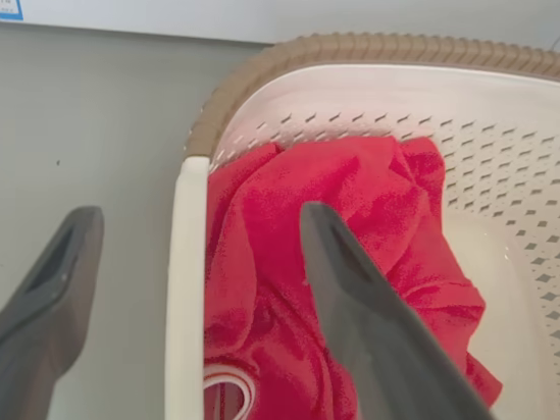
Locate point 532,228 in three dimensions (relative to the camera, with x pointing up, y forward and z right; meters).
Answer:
(-0.011, 0.356, 0.165)

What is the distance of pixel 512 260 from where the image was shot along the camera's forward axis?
37.1cm

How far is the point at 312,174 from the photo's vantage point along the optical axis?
9.35 inches

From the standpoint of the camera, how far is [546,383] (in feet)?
1.160

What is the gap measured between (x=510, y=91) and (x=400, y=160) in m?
0.061

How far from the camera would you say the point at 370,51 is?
0.211 m

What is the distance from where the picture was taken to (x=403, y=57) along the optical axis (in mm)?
219

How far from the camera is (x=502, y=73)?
0.776ft

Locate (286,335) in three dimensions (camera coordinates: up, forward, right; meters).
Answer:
(-0.055, 0.231, 0.001)

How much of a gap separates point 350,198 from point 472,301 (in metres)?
0.077

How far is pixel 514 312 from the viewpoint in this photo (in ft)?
1.203

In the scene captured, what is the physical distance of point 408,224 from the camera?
249mm

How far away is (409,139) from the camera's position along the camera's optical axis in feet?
0.904

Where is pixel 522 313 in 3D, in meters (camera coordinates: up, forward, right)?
(-0.068, 0.367, 0.161)
